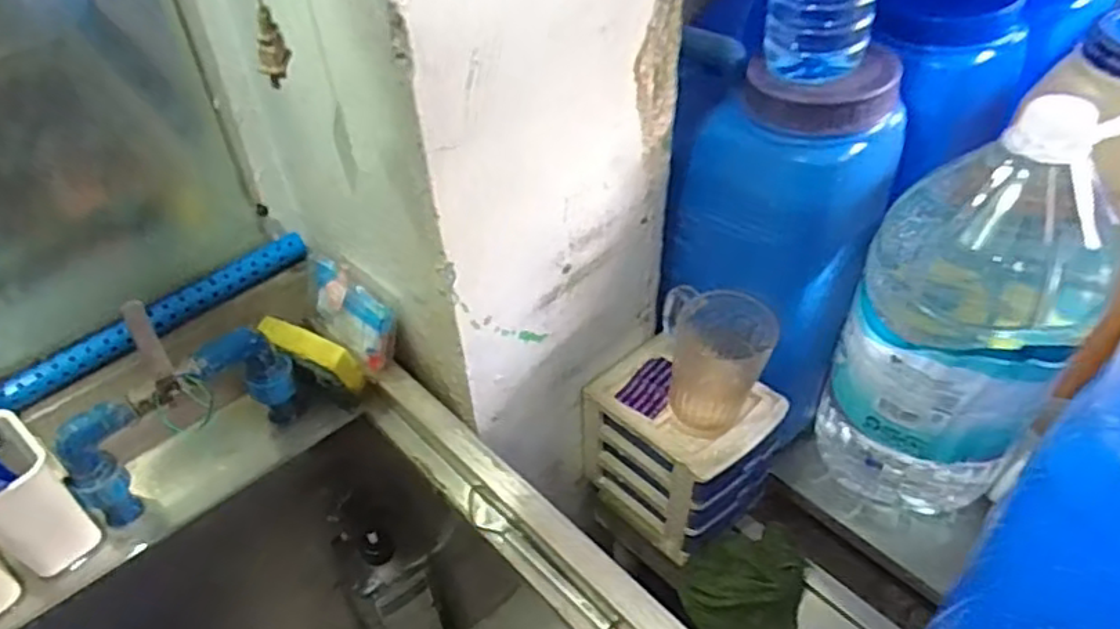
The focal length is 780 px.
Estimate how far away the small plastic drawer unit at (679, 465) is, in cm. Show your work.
Edge pixels: (589, 382), (743, 514)
Actual span ≈ 22.2 cm
Apparent span = √((743 − 589)² + (514 − 382)²) = 203 px
Distance = focal length × actual span ÷ apparent span = 780 × 22.2 ÷ 203 = 85.3 cm
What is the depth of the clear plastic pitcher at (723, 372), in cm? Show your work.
Edge pixels: (715, 290), (715, 438)
Actual span ≈ 14.2 cm
Apparent span = 438 − 290 = 148 px
Distance = focal length × actual span ÷ apparent span = 780 × 14.2 ÷ 148 = 74.8 cm
